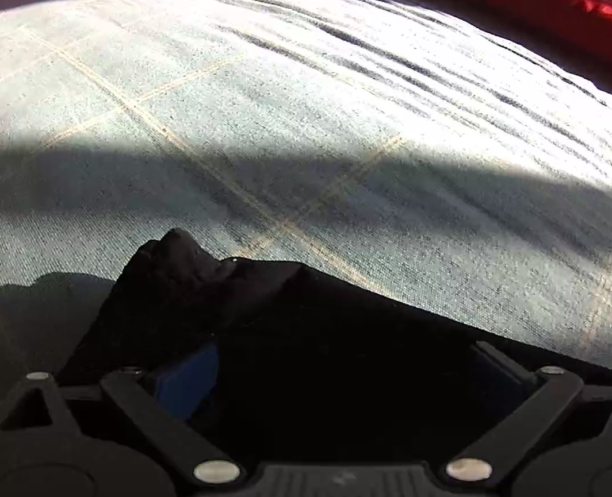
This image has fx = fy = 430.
Operator: depth from camera for the black garment seen at [244, 306]
(in inches) Answer in JSON.
Robot: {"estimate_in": 5}
Operator: distance camera the pale green checked sheet seen at [347, 116]
(in inches) Answer in JSON.
Robot: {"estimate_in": 11}
Operator: In this picture, how far from the camera is point [205, 95]? (in inches) Answer in JSON.
Robot: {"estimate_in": 11}
Operator: Tell me which of point [421, 100] and point [385, 445] is more distant from the lens. Answer in JSON.
Robot: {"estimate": "point [421, 100]"}
Operator: Which is more close to camera, point [609, 334] or point [420, 87]? Answer in JSON.
Robot: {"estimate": "point [609, 334]"}
Operator: Which sits further from the lens, point [554, 274] or point [153, 288]? Answer in JSON.
Robot: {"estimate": "point [554, 274]"}
Operator: Could you tell me how far apart point [420, 87] and point [421, 100] really are? (in inches) Answer in JSON.
Robot: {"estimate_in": 1}
Operator: Distance of the black garment seen at [244, 306] relative to the pale green checked sheet seen at [347, 116]? (in inches) Answer in JSON.
Robot: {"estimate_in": 7}
